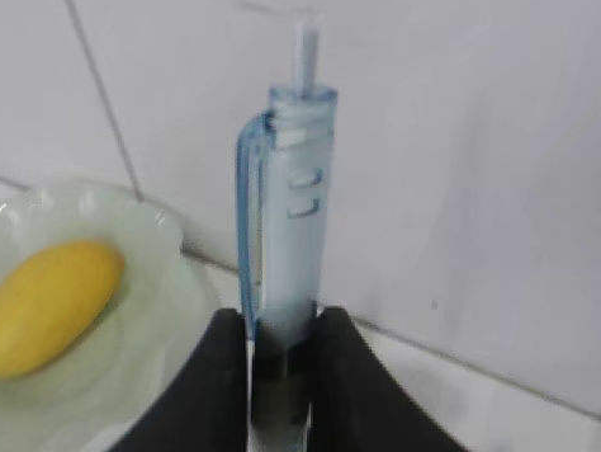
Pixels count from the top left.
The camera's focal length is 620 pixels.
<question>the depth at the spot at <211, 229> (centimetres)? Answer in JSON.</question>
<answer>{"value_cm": 45.7}</answer>
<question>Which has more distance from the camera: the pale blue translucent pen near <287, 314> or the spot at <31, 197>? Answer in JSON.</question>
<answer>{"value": "spot at <31, 197>"}</answer>
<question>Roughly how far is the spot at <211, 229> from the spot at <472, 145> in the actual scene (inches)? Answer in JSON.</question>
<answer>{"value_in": 9.1}</answer>
